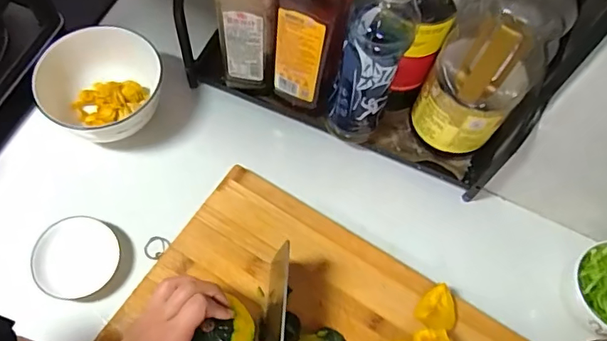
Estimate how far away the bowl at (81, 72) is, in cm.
60.2
